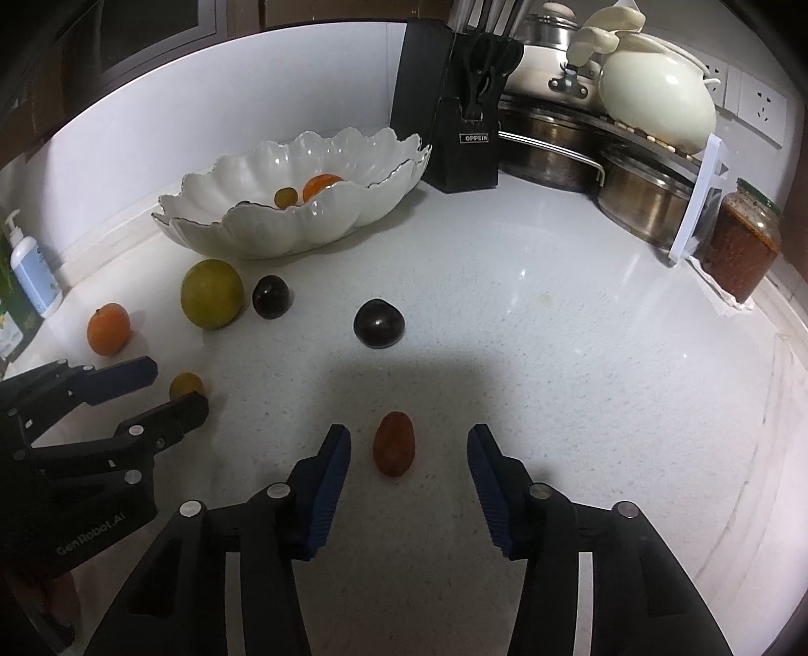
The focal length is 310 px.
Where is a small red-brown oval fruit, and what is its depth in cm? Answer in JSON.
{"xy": [394, 445], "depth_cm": 12.6}
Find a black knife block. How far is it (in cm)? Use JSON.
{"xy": [430, 99], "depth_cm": 26.3}
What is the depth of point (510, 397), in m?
0.156
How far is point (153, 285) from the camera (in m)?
0.236
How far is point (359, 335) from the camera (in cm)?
17.4
